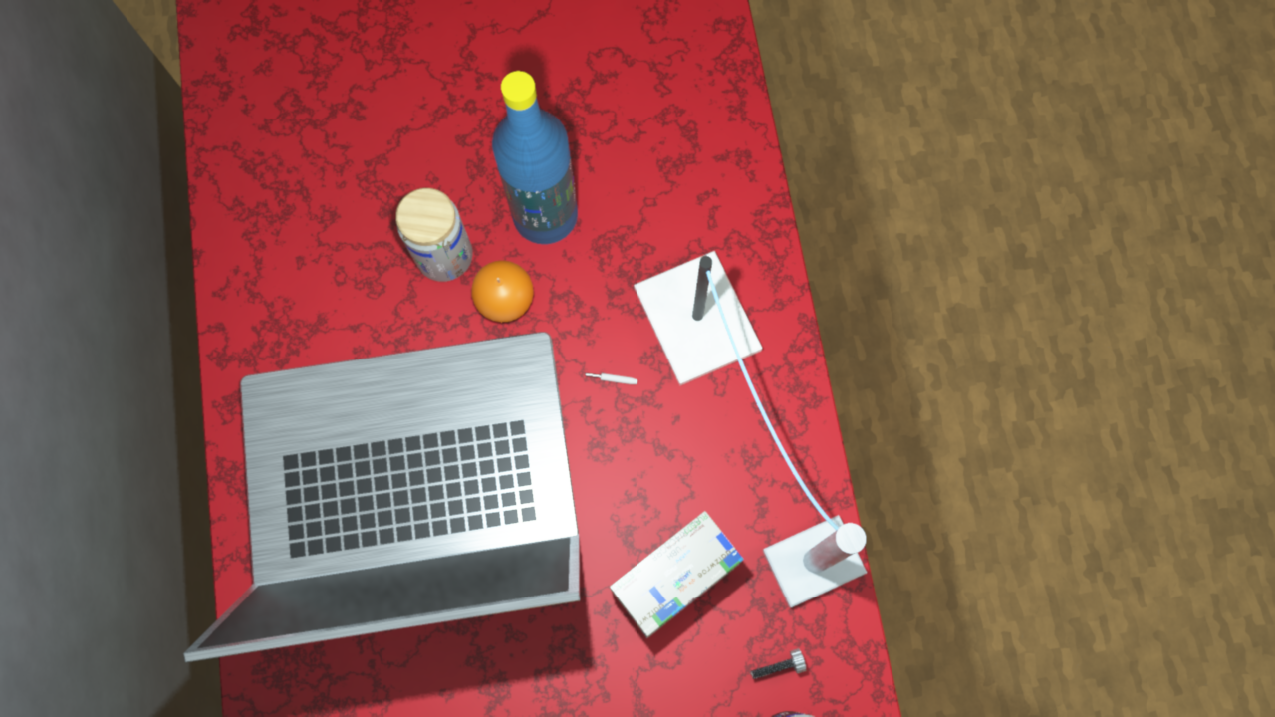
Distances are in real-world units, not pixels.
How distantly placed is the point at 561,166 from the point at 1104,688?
1.469m

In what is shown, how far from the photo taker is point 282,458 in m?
1.246

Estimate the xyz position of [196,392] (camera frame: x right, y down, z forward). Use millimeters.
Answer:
(-604, 47, 1577)

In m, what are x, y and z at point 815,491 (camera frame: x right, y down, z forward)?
(0.193, 0.144, 1.247)

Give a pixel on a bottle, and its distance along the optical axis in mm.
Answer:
[534,164], 1131 mm

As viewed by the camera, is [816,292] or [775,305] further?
[816,292]

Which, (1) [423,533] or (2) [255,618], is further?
(1) [423,533]

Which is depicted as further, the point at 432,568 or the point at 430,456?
the point at 430,456

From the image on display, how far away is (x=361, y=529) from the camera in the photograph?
1.225 metres

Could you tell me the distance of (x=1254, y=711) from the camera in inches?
79.32

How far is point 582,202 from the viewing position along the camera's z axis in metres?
1.336

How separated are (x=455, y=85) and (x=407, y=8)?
121mm

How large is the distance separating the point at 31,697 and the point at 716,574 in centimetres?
64.0

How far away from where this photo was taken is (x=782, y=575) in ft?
3.965

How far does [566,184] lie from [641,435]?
28.4cm

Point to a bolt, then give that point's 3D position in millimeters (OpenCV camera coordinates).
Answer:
(782, 665), at (149, 316, 1185)

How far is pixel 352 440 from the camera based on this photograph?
1251 mm

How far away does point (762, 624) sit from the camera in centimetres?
121.0

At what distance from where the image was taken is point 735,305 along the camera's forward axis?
4.222ft
